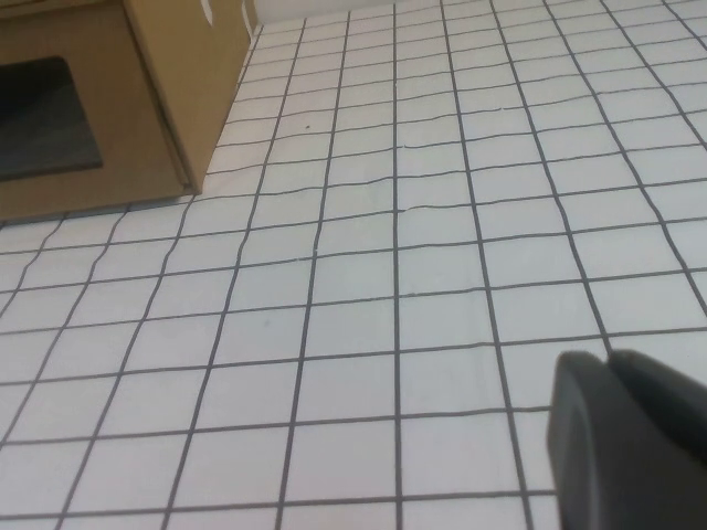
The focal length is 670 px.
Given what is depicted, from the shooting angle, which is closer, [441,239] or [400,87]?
[441,239]

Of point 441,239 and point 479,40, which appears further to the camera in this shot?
point 479,40

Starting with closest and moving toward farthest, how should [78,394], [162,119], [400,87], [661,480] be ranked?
[661,480]
[78,394]
[162,119]
[400,87]

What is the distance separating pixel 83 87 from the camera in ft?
1.36

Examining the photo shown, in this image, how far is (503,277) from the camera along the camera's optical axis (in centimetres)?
34.2

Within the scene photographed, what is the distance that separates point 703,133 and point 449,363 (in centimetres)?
23.7

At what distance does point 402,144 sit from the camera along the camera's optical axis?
46.7 centimetres

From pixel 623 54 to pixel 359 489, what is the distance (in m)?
0.41

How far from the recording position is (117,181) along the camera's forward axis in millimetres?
452

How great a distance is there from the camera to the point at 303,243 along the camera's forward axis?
397 millimetres

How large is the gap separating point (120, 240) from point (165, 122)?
0.08 meters

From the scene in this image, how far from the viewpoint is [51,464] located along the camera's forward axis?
0.994 feet

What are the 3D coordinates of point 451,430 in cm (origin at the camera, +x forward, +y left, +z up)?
(27.6, -4.4, -6.5)

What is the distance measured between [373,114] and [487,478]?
326mm

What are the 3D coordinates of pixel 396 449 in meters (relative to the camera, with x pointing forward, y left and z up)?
(0.273, -0.021, -0.073)

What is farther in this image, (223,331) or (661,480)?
(223,331)

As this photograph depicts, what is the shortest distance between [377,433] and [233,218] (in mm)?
203

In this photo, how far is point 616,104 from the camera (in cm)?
45.4

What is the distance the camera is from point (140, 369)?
1.115 feet

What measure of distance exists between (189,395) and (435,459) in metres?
0.12

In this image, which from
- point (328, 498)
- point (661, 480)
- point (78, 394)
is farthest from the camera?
point (78, 394)

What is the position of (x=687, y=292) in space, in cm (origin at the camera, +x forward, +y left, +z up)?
(31.0, -15.8, -0.9)

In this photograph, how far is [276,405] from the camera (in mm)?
303
